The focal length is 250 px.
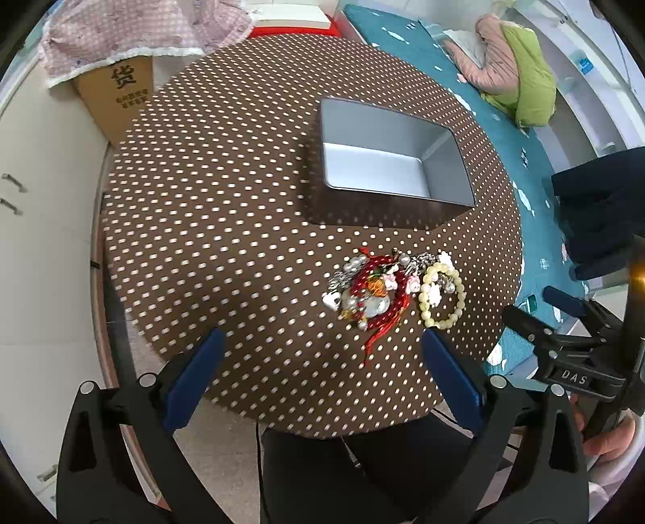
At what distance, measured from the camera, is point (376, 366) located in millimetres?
207

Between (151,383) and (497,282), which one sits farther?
(497,282)

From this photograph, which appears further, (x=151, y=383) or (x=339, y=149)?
(x=339, y=149)

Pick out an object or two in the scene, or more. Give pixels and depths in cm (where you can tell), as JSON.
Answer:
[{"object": "pink checked cloth", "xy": [133, 32]}, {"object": "empty silver tin box", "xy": [395, 161], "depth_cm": 25.6}, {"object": "green bracelet", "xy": [441, 296]}, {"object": "cardboard box", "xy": [116, 97]}, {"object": "round brown dotted table", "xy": [226, 209], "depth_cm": 20.5}]

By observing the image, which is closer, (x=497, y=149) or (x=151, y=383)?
(x=151, y=383)

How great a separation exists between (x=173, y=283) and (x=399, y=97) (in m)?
0.370

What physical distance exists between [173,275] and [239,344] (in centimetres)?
8.0

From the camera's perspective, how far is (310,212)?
21.1 centimetres

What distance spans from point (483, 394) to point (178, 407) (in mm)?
104

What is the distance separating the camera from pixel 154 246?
182 millimetres

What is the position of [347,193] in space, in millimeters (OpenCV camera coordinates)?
(17, -45, 163)

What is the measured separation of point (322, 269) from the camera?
0.213 m

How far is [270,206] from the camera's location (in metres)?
0.214

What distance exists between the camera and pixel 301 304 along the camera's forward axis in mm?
203

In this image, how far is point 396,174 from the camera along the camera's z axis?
0.822 feet

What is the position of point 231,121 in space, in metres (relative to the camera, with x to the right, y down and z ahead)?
(-0.099, -0.150, 0.224)

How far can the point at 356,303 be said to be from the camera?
0.662ft

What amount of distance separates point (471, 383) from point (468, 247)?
0.235m
